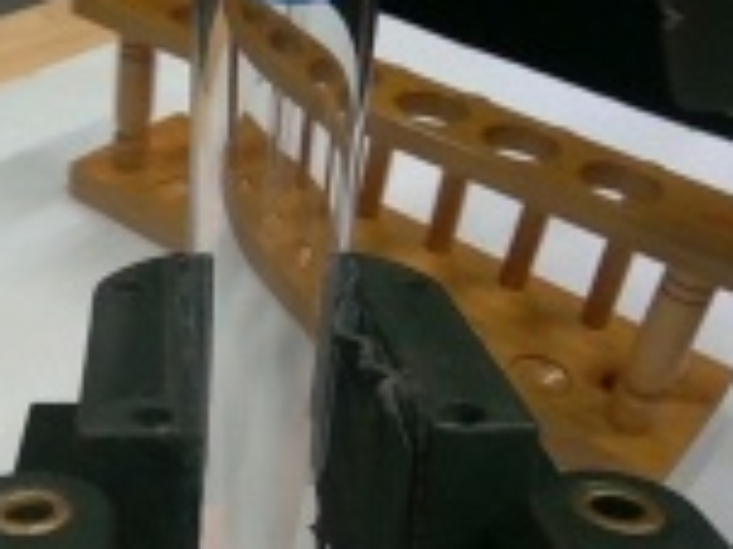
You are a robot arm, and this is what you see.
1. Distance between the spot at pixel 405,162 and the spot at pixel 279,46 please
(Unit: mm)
It's about 409 mm.
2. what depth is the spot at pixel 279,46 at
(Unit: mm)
The camera is 67 mm from the spot at pixel 279,46.
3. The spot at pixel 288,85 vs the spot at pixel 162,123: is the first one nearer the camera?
yep
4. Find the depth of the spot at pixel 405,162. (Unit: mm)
It's about 475 mm away.
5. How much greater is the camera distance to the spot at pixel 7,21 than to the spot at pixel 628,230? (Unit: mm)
The spot at pixel 7,21 is 291 mm farther back.
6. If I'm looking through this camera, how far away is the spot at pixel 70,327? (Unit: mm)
Maybe 346 mm.
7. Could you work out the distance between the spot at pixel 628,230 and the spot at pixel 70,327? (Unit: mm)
177 mm or so.
